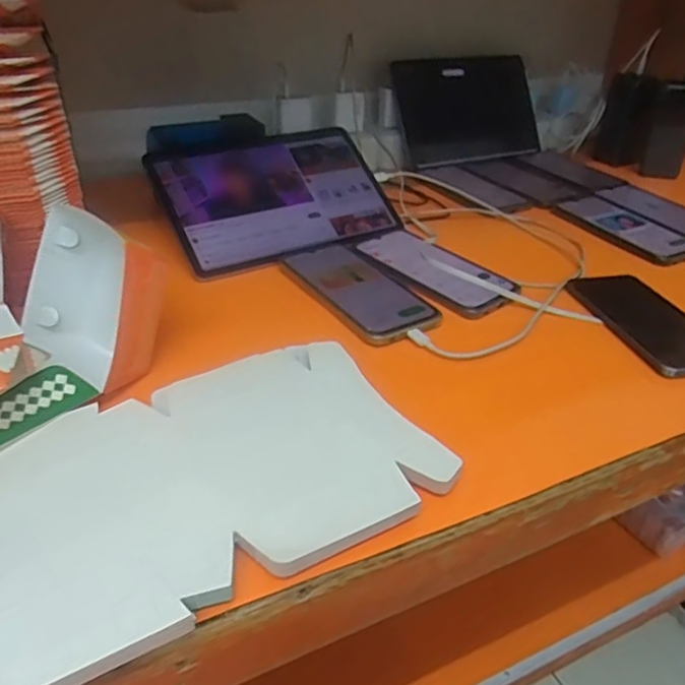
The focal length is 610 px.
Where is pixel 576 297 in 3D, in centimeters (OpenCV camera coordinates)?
(22.6, -4.4, 58.7)

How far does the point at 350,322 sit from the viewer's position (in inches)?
20.68

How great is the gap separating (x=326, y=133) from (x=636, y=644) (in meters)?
1.06

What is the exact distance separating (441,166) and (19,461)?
0.69 m

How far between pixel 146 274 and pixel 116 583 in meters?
0.21

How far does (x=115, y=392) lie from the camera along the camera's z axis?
430mm

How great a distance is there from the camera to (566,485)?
39.8 centimetres

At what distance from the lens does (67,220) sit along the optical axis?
18.71 inches

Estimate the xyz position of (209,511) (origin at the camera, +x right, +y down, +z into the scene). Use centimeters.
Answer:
(-7.5, 9.6, 34.4)

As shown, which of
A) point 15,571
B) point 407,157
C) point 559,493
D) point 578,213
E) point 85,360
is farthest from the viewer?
point 407,157

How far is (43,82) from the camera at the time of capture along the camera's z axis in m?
0.50

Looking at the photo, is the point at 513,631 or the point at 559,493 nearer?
the point at 559,493

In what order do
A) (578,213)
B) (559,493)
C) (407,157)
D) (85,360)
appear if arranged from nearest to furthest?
(559,493), (85,360), (578,213), (407,157)

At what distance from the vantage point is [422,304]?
0.55m

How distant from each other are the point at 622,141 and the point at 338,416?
755 mm

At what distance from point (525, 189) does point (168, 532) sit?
67.9 cm

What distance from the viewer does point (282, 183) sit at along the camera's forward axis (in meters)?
0.67

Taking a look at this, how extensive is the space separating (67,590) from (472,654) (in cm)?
89.7

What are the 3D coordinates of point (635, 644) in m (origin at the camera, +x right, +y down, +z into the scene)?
(0.539, 0.556, 1.120)

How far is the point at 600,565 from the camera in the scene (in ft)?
3.65

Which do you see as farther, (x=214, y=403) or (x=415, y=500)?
(x=214, y=403)

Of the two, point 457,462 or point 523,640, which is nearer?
point 457,462

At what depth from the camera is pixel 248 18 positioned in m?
0.75
